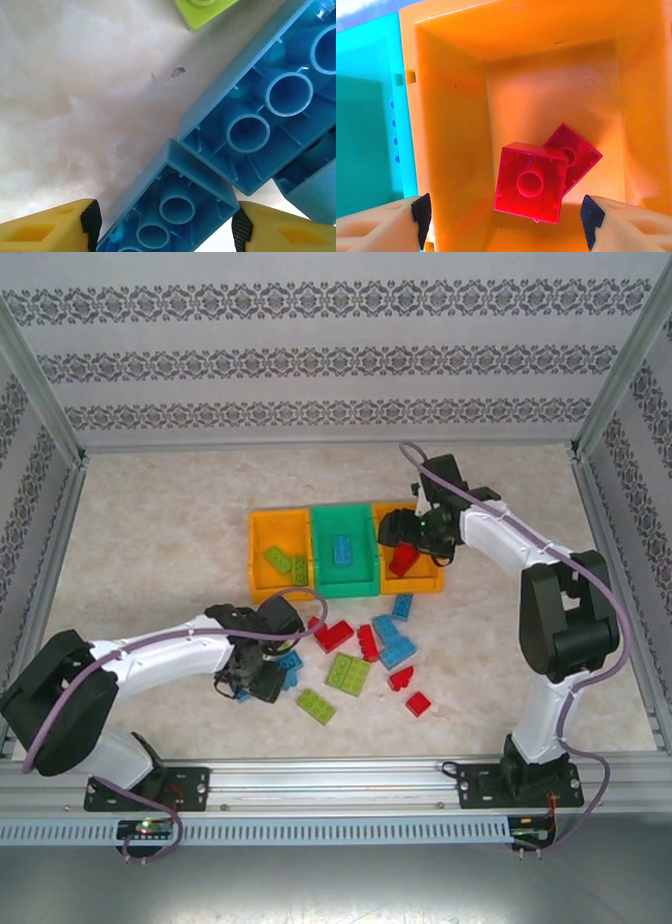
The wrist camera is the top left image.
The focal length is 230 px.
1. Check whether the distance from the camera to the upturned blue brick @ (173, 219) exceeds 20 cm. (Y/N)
N
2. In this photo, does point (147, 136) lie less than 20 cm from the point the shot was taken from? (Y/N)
Y
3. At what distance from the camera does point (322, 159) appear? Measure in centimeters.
6.8 cm
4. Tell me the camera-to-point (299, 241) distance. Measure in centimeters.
7.1 cm
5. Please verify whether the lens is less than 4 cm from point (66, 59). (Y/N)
N
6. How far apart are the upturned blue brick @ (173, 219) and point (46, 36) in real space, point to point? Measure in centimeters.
8.4 cm
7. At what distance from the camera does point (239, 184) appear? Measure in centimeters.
7.9 cm
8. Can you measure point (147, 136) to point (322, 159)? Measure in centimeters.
6.2 cm
